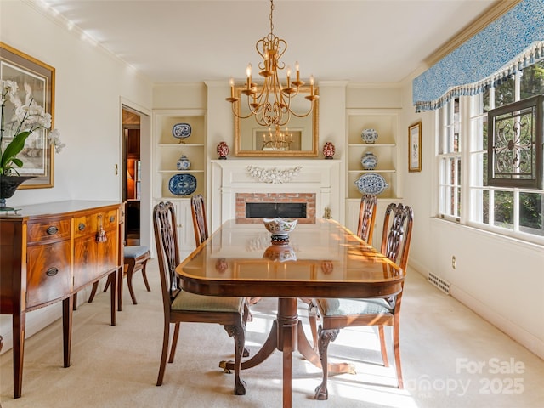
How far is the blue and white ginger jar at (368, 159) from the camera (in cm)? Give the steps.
Edges: (369, 151), (369, 170)
Actual span: about 27.9 cm
Span in pixels = 170 - 151 = 19 px
Focal length: about 380 px
Distance = focal length * actual span / span in pixels = 380 * 27.9 / 19 = 558.0 cm
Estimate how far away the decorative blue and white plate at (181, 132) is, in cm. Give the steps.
Edges: (171, 131), (191, 131)
Actual span: about 30.3 cm
Span in pixels = 191 - 171 = 20 px
Distance = focal length * actual span / span in pixels = 380 * 30.3 / 20 = 575.7 cm
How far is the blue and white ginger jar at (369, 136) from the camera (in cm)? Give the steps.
Edges: (360, 136), (378, 136)
Actual span: about 25.9 cm
Span in pixels = 378 - 360 = 18 px
Distance = focal length * actual span / span in pixels = 380 * 25.9 / 18 = 546.8 cm
